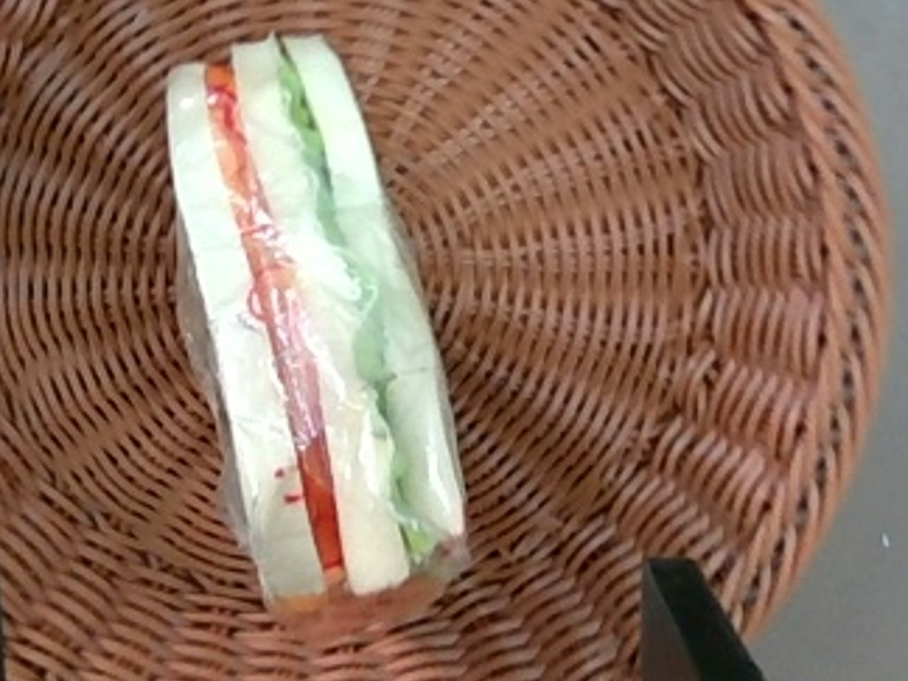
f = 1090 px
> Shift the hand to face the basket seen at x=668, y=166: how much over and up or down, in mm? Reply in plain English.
93 mm to the right and 30 mm up to line up with the basket seen at x=668, y=166.
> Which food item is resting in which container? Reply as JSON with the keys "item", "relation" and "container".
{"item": "sandwich", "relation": "in", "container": "woven basket"}
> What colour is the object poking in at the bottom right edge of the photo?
Black or dark grey
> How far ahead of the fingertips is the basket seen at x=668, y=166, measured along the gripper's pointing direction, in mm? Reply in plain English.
About 162 mm, forward only.
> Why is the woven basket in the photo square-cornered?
It isn't square-cornered; the visible rim of the basket is curved.
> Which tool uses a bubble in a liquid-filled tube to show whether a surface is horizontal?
A spirit level
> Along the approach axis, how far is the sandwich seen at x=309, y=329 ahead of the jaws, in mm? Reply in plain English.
About 82 mm.
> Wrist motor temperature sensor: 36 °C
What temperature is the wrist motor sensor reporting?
36 °C
